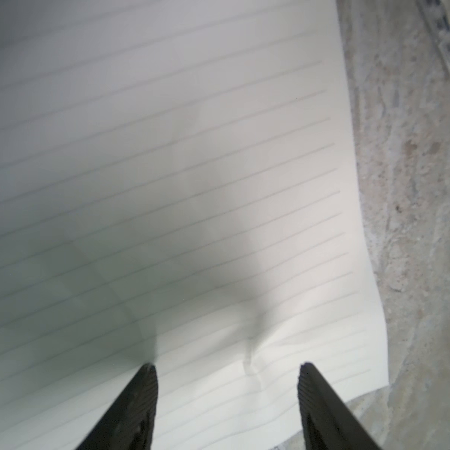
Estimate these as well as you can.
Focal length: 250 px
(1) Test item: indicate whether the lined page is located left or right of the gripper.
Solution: left
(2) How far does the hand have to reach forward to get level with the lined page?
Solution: 2.0 centimetres
